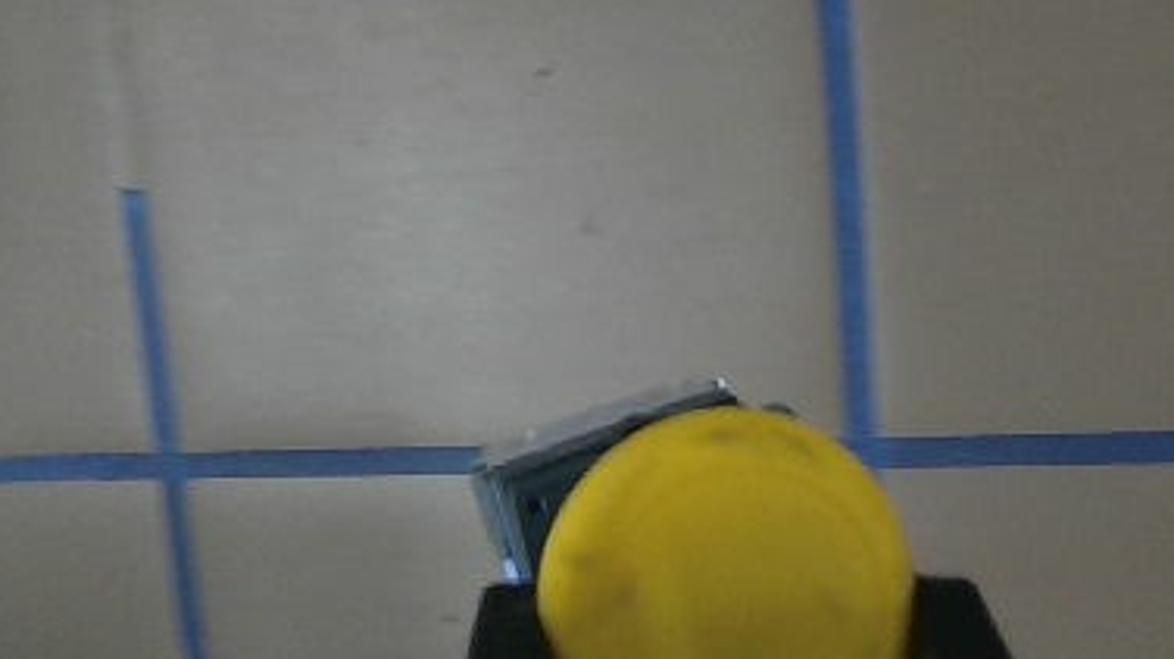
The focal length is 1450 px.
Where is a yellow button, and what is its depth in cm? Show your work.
Position in the image: (725, 560)
Opposite edges: (541, 615), (907, 615)
Apparent size = 907 - 541 = 366 px
Real size ~ 3.7 cm
Distance from the camera = focal length * real size / apparent size = 1450 * 3.7 / 366 = 14.7 cm
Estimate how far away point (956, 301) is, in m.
0.448
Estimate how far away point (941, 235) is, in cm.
44.6
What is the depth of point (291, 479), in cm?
51.5
